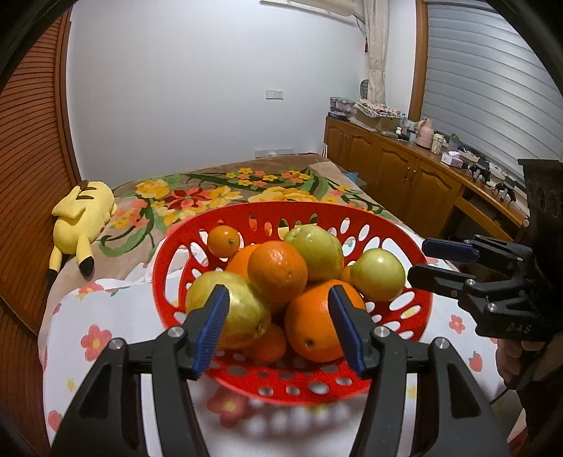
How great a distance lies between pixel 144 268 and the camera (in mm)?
536

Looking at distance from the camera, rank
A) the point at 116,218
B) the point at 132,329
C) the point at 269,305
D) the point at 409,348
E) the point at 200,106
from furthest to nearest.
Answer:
the point at 200,106
the point at 116,218
the point at 132,329
the point at 269,305
the point at 409,348

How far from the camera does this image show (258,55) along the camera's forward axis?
4.572ft

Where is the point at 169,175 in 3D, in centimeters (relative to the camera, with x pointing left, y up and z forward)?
(64.9, 33.8, 112.1)

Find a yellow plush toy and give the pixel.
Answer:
(83, 220)

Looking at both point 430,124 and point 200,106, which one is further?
point 200,106

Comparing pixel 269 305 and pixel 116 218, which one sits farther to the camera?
pixel 116 218

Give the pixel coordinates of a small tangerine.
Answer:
[223, 240]

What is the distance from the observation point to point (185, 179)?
1.11m

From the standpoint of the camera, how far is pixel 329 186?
113.6 centimetres

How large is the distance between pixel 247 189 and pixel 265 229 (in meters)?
0.81

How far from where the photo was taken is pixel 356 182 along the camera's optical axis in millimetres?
1723

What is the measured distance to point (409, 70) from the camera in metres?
1.23

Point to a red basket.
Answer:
[389, 227]

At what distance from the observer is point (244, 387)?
0.350 ft

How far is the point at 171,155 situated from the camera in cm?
169.1

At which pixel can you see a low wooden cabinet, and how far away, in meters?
[394,162], 1.378 meters

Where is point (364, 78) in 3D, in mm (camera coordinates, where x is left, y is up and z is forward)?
(-932, 1710, 1797)

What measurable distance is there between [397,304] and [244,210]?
0.672 feet

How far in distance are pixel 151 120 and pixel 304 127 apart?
4.867ft

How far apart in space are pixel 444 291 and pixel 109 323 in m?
0.35
